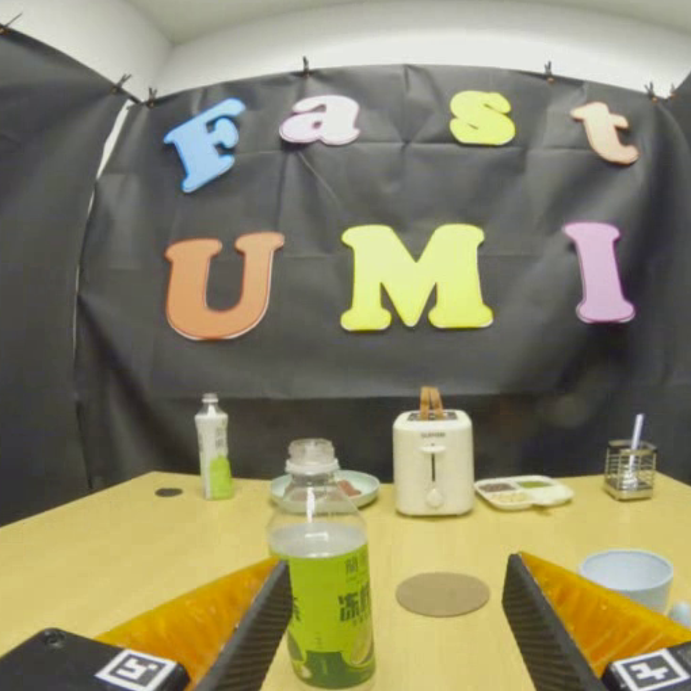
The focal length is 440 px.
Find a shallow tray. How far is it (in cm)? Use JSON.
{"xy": [522, 491], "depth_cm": 72.9}
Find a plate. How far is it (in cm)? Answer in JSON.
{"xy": [358, 483], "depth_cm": 81.4}
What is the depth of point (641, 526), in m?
0.54
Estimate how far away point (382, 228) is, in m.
0.90
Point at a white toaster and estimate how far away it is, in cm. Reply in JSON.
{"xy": [432, 461], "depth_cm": 65.4}
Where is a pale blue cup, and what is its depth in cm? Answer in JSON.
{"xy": [629, 573], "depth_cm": 28.8}
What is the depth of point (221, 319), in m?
0.90
